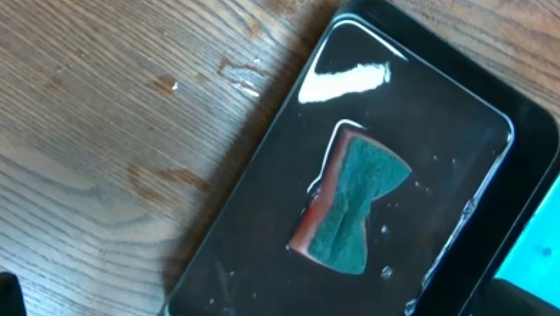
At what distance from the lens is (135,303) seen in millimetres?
330

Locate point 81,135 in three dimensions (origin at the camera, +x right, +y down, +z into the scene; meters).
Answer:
(-0.132, -0.015, 0.302)

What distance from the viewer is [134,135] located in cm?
30.9

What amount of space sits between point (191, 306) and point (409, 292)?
16.7cm

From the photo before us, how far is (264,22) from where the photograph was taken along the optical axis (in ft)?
1.034

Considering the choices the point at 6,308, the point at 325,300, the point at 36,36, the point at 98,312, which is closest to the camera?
the point at 6,308

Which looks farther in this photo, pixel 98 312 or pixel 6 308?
pixel 98 312

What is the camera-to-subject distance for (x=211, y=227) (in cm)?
32.7

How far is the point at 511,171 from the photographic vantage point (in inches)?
14.10

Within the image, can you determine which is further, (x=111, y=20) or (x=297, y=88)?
(x=297, y=88)

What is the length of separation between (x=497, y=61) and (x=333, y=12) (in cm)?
13.4

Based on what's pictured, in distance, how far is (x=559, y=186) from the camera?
1.262 feet

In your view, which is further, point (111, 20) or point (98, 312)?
point (98, 312)

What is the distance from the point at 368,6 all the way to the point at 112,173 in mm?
205

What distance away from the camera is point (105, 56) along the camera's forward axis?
11.67 inches

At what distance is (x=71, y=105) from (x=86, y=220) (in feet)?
0.258

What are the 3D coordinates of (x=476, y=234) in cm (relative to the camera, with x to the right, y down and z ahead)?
(14.6, 5.7, 36.2)

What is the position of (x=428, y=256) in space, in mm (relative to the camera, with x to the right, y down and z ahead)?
(113, 75, 370)

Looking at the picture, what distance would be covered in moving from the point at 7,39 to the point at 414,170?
29.4 centimetres

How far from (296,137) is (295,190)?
0.126ft

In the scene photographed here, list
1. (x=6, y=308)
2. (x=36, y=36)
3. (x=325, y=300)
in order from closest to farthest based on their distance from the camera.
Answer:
(x=6, y=308) → (x=36, y=36) → (x=325, y=300)

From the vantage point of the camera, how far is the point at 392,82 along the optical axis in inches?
13.34

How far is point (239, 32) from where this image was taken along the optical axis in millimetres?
313
